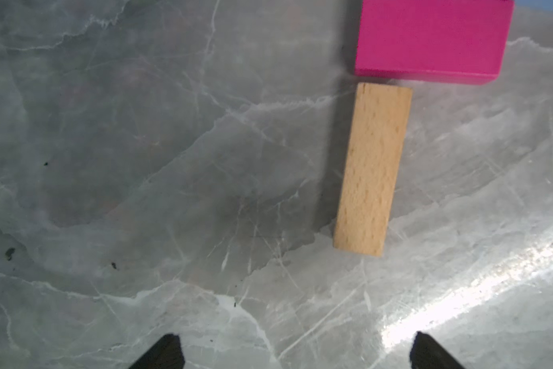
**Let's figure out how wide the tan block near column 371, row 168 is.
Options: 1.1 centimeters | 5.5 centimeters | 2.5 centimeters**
2.5 centimeters

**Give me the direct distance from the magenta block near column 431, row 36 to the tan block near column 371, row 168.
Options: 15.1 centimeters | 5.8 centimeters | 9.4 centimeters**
5.8 centimeters

